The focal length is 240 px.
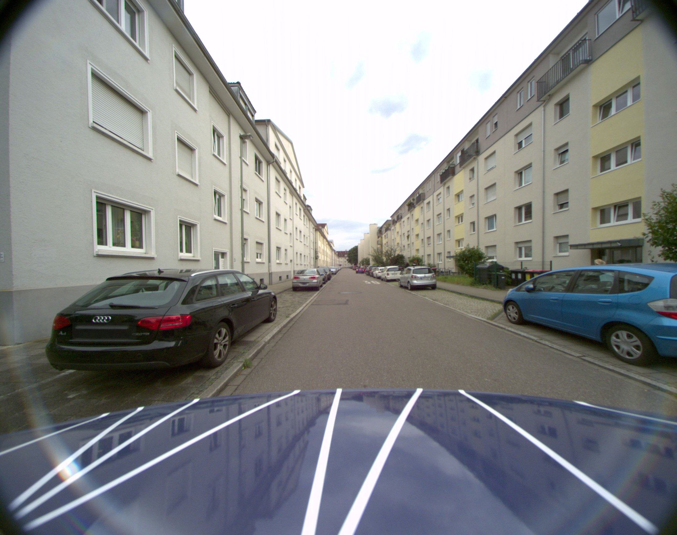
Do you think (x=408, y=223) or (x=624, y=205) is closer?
(x=624, y=205)

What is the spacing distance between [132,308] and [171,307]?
888 mm

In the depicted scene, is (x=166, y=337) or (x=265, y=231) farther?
(x=265, y=231)

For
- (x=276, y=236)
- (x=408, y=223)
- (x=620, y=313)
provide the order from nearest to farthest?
(x=620, y=313)
(x=276, y=236)
(x=408, y=223)

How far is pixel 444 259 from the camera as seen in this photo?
103ft

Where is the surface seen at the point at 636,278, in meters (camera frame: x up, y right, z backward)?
(-0.12, 4.60, -3.68)

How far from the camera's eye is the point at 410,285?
15.4m

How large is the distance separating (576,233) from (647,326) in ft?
45.9

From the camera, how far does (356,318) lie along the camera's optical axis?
24.8ft

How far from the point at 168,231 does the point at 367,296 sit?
931cm

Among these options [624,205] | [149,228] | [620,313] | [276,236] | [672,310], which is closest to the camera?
[672,310]

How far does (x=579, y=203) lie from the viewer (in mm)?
13333

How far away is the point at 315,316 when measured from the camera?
25.9 feet

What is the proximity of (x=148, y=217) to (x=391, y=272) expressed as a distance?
2033cm

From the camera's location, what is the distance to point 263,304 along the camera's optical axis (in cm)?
571

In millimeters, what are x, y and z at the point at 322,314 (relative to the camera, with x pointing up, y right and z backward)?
(-1544, -589, -8257)

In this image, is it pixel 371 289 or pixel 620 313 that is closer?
pixel 620 313

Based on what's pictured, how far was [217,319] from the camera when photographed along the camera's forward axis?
357cm

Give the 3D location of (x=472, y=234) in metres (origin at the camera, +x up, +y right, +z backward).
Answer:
(3.64, 13.77, -24.74)

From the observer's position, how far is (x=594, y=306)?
408cm

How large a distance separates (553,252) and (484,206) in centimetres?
889

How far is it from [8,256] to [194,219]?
5467 millimetres

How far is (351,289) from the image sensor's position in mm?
17009
